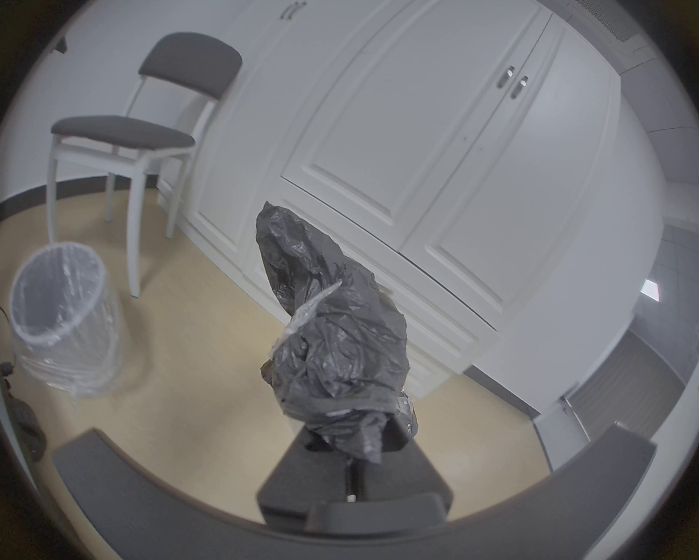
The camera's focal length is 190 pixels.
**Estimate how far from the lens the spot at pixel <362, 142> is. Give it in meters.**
0.415m

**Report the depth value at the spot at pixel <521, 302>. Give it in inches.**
16.4in

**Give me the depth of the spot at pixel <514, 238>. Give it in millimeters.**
383mm

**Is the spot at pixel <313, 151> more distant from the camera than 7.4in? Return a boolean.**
true

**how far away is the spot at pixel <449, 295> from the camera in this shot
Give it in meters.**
0.467m

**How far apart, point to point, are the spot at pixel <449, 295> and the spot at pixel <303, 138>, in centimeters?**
58.9cm

